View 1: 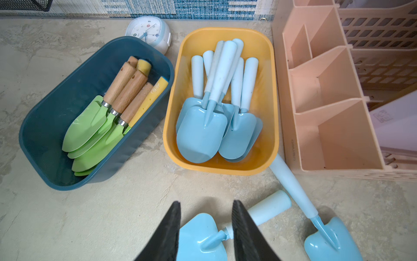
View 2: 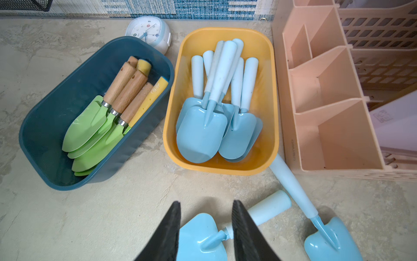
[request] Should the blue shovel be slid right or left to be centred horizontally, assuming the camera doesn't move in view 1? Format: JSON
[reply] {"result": "left"}
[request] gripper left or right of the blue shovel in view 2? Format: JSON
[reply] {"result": "left"}
